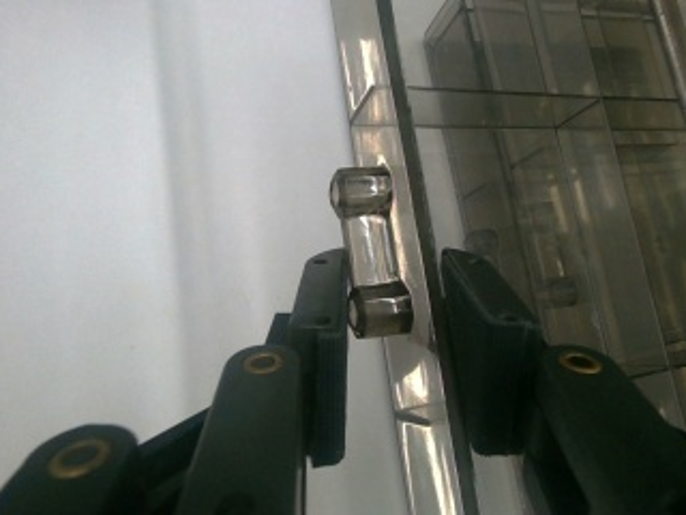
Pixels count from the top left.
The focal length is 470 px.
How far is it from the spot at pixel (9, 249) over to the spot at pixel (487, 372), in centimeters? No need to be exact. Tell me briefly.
Going straight from the spot at pixel (9, 249) to the spot at pixel (487, 372) covers 16 cm.
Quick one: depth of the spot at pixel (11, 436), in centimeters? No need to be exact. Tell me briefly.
From the lens, the spot at pixel (11, 436) is about 14 cm away.
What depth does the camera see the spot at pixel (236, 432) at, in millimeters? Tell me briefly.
In this image, the depth of the spot at pixel (236, 432) is roughly 53 mm.
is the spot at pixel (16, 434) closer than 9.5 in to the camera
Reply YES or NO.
YES.
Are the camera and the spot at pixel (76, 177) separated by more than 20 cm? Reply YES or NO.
NO.
